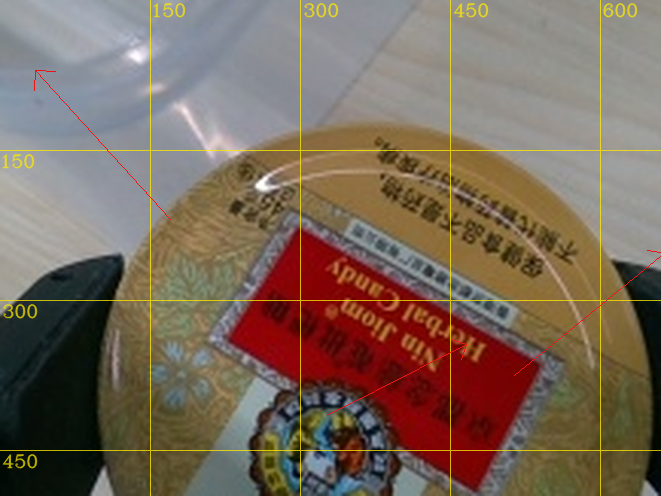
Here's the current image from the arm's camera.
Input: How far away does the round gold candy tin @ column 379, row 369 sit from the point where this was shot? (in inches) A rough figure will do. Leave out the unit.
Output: 3
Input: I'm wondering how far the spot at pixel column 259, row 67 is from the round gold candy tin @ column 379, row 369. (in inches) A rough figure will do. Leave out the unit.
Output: 7
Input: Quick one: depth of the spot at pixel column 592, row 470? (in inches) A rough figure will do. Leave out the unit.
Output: 3
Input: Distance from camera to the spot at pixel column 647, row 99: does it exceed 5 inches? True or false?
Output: True.
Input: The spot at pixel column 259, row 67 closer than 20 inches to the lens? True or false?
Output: True.
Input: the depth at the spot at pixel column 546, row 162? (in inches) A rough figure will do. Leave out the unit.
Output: 9
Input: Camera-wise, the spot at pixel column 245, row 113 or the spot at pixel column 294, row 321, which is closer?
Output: spot at pixel column 294, row 321
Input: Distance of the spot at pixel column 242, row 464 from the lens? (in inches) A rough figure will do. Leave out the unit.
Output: 3
